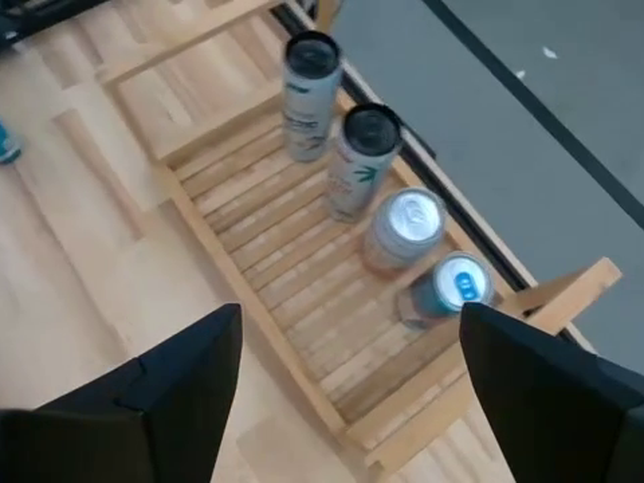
If a robot misplaced the Spindrift can at 311,52 onto the blue-bodied can at 455,283's location, which direction in the image fixes it, right or left?
left
To grab the Spindrift can at 311,52 from the side while staying clear of the blue-bodied can at 455,283, approach from its left or right side, camera's view?
left
A horizontal line sweeps down the photo from the top edge. Which of the Spindrift can at 311,52 or the blue-bodied can at 455,283 does it touch first?
the Spindrift can
